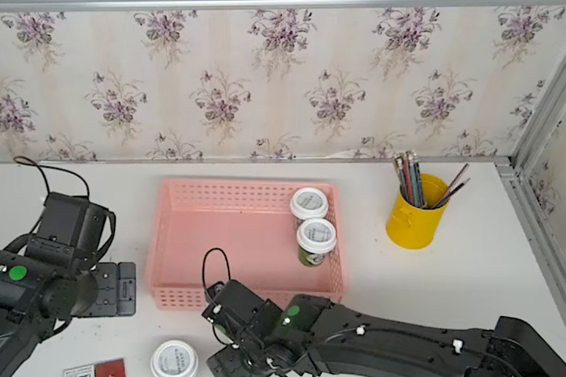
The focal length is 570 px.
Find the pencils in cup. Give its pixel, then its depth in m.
(410, 175), 1.010 m
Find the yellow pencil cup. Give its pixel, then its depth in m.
(406, 226), 1.032 m
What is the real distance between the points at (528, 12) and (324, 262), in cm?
57.9
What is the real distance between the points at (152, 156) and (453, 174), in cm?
61.9
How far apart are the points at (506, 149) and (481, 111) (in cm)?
12.5
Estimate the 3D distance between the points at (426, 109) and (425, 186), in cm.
23.1
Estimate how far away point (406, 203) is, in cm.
101.5
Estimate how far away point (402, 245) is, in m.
1.091
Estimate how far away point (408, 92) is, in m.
1.156
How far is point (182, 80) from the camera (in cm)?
112.3
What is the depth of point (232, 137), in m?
1.229
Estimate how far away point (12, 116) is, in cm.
117.5
